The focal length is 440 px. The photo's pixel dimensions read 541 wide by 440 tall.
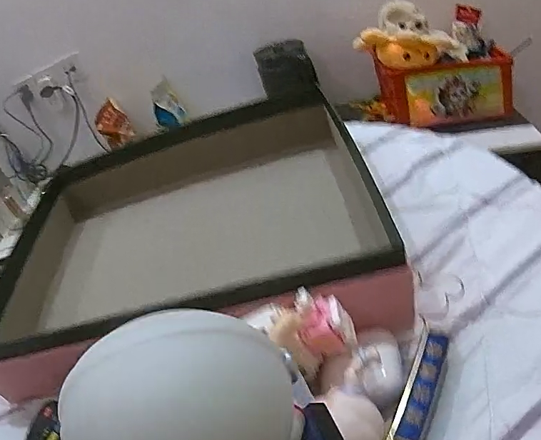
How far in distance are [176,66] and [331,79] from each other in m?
0.424

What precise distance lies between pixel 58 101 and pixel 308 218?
112.6 cm

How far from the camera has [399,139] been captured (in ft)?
1.257

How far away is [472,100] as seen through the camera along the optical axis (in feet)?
3.144

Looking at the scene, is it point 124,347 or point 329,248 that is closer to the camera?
point 124,347

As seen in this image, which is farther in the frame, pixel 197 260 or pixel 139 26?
pixel 139 26

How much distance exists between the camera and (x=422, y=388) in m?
0.184

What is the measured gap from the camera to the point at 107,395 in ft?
0.243

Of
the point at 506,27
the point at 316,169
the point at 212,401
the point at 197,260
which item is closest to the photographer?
the point at 212,401

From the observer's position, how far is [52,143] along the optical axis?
1257 mm

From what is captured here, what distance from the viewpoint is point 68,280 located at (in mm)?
352

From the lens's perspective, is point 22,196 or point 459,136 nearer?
point 459,136

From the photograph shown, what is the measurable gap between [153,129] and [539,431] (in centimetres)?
125.3

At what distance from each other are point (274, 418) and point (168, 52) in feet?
3.934

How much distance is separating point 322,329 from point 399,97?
0.900 meters

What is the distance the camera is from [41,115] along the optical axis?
3.928 feet

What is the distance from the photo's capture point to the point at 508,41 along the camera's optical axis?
1082mm

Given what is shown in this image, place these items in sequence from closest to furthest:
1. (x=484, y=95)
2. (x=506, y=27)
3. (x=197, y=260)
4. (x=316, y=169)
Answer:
(x=197, y=260) < (x=316, y=169) < (x=484, y=95) < (x=506, y=27)

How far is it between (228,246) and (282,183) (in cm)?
8.2

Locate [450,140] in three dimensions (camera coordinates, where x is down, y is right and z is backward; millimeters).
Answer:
(-75, 160, -366)

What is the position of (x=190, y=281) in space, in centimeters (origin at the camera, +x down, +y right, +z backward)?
(4.3, -5.7, -30.7)

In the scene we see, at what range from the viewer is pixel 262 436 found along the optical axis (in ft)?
0.252

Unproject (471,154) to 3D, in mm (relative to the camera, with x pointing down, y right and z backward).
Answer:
(-60, 168, -340)
